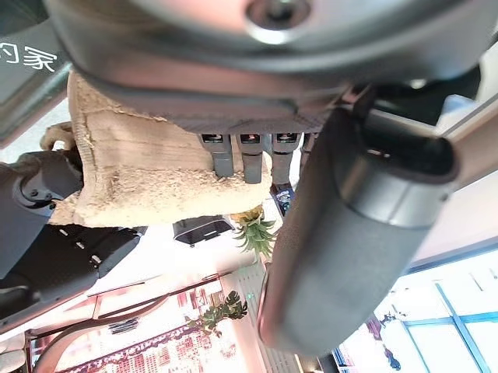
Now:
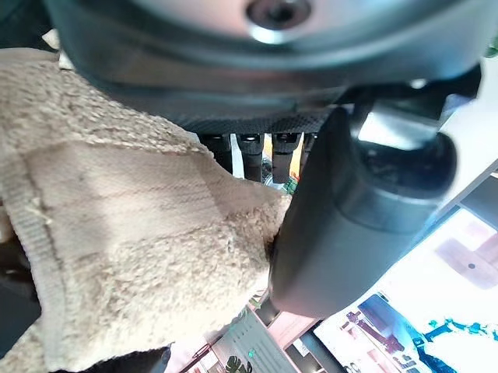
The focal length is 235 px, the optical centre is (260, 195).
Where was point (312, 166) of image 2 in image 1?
on the gripper
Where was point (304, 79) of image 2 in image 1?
on the gripper
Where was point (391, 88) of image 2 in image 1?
on the gripper
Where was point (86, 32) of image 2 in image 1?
on the gripper
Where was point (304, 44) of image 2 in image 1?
on the gripper
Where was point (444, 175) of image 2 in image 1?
on the gripper
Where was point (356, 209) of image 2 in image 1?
on the gripper
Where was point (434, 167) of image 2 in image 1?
on the gripper
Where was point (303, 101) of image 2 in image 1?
on the gripper
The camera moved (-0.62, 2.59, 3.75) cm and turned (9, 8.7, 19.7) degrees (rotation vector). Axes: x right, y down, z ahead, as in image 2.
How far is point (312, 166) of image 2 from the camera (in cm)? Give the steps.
Same point in image 1: it moves with the camera, so can't triangulate
Estimated depth ~ 6.7 cm
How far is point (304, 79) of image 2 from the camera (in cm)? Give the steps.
Same point in image 1: it moves with the camera, so can't triangulate
Estimated depth ~ 5.2 cm
